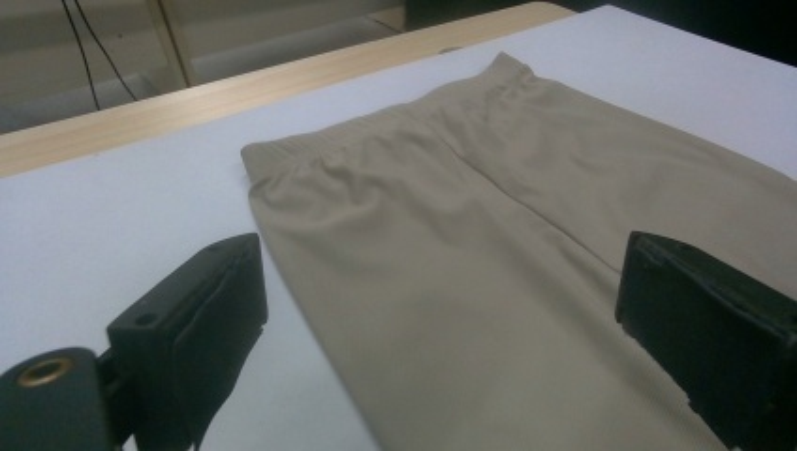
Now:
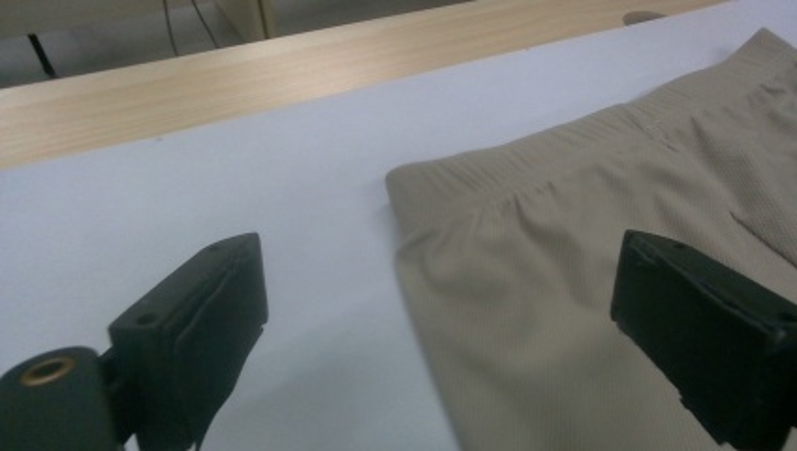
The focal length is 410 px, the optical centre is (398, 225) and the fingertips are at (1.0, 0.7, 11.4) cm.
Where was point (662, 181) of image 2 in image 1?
[415, 141]
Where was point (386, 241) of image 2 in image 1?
[243, 190]
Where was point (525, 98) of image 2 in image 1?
[345, 105]
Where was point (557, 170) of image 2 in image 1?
[349, 140]
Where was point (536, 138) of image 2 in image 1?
[339, 125]
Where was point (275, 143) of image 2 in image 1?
[177, 148]
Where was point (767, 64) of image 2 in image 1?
[504, 73]
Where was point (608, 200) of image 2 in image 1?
[380, 152]
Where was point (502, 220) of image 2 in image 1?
[310, 168]
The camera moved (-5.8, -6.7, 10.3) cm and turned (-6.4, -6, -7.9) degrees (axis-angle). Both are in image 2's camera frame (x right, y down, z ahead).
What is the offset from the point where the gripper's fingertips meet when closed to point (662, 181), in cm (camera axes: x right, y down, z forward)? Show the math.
Same point in image 1: (415, 141)
Lens distortion: small
With the camera's turn undone = (415, 141) rotated by (6.4, 6, 7.9) degrees = (475, 97)
Shift in x = 475 - 662 = -187 px
Pixels from centre = 475 - 398 = 77 px
Depth = (focal length · move right - pixels from centre · move ahead) / shift = (410 · (-5.8) - 77 · 10.3) / (-187) = (-2378 - 793.1) / (-187) = -3171.1 / (-187) = 17.0 cm
Right of the camera ≈ 11.1 cm
Down from the camera ≈ -1.9 cm
From the fingertips = (right, down, depth) - fingertips = (11.1, -1.9, 17.0) - (1.0, 0.7, 11.4) = (10.1, -2.6, 5.6) cm
Is that point where the fingertips would close? no
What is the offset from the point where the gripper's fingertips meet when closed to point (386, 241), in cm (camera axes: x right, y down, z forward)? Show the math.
Same point in image 1: (243, 190)
Lens distortion: small
With the camera's turn undone = (243, 190) rotated by (6.4, 6, 7.9) degrees = (297, 127)
Shift in y = 127 - 241 = -114 px
Pixels from centre = 127 - 225 = -98 px
Depth = (focal length · move down - pixels from centre · move ahead) / shift = (410 · (-6.7) - (-98) · 10.3) / (-114) = (-2747 - (-1009.4)) / (-114) = -1737.6 / (-114) = 15.2 cm
Right of the camera = (x - centre x) · depth / focal length = (386 - 398) · 15.2 / 410 = -0.4 cm
Down from the camera = (y - centre y) · depth / focal length = (241 - 225) · 15.2 / 410 = 0.6 cm
From the fingertips = (right, down, depth) - fingertips = (-0.4, 0.6, 15.2) - (1.0, 0.7, 11.4) = (-1.4, -0.1, 3.8) cm
Is that point where the fingertips would close? no
